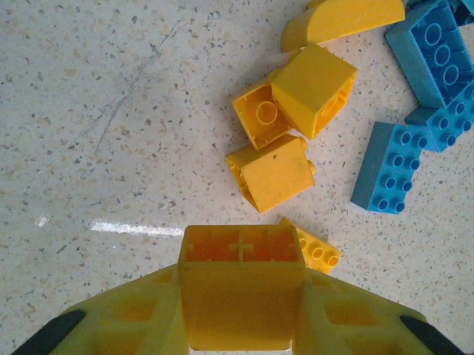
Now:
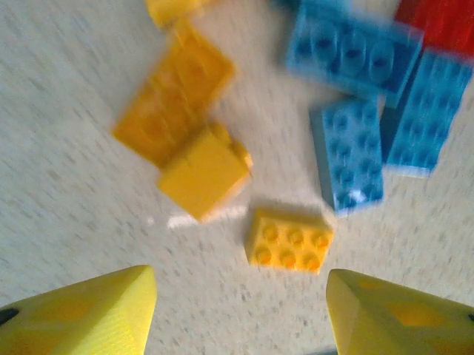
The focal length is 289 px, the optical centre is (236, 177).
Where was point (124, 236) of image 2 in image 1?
[162, 211]
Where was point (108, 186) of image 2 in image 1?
[170, 158]
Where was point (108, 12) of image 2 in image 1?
[239, 16]
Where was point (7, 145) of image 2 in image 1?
[94, 86]
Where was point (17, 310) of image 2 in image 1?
on the gripper
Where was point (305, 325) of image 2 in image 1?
hidden
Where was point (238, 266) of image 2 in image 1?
hidden
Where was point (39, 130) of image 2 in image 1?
[133, 85]
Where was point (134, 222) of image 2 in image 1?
[177, 201]
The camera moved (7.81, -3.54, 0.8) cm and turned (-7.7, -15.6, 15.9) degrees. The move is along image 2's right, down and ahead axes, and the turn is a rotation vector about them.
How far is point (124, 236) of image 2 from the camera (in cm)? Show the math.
Match in image 1: (162, 211)
Lens distortion: small
With the camera's turn undone = (162, 211) rotated by (7.7, 15.6, -15.9) degrees = (248, 179)
Disparity in x = 248 - 124 = 124 px
Pixels from centre = 248 - 236 = 12 px
Depth = (focal length * move right - pixels from centre * move ahead) / disparity = (289 * 7.81 - 12 * 0.8) / 124 = (2257.09 - 9.6) / 124 = 2247.49 / 124 = 18.1 cm
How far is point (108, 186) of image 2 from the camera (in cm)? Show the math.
Match in image 1: (170, 158)
Lens distortion: small
With the camera's turn undone = (170, 158) rotated by (7.7, 15.6, -15.9) degrees = (241, 128)
Disparity in x = 241 - 108 = 133 px
Pixels from centre = 241 - 236 = 5 px
Depth = (focal length * move right - pixels from centre * move ahead) / disparity = (289 * 7.81 - 5 * 0.8) / 133 = (2257.09 - 4) / 133 = 2253.09 / 133 = 16.9 cm
